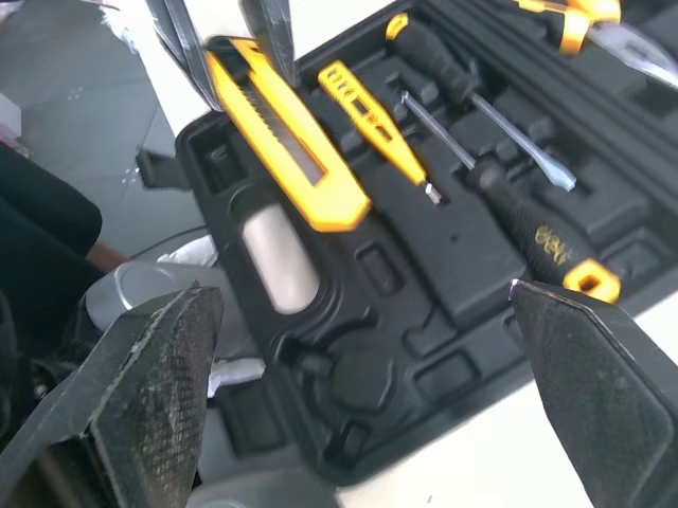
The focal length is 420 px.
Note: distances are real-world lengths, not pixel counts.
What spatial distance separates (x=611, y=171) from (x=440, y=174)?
0.078m

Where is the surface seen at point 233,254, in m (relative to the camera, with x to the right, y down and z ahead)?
(-0.056, -0.001, 0.219)

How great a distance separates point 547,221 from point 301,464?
147 millimetres

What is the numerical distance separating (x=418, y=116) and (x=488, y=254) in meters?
0.094

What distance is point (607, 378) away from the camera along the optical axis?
65mm

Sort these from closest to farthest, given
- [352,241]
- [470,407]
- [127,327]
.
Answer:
[127,327]
[470,407]
[352,241]

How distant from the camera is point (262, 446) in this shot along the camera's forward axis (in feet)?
0.546

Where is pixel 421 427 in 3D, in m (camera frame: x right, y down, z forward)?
(0.032, 0.067, 0.164)

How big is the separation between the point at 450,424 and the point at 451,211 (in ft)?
0.324

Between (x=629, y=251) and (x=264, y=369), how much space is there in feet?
0.566

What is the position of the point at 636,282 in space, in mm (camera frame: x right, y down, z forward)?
(121, 11, 170)

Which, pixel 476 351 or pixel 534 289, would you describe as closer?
pixel 534 289

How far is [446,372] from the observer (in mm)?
180

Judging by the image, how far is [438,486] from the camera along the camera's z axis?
167 millimetres

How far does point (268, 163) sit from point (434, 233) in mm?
85

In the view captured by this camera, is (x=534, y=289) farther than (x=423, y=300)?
No

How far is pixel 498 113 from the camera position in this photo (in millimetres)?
219

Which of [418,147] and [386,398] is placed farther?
[418,147]

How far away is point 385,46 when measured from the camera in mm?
274

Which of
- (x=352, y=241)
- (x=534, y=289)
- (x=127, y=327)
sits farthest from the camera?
(x=352, y=241)

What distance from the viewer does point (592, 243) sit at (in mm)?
181

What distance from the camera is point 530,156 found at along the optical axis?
0.207 metres

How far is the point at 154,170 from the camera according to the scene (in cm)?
23.5
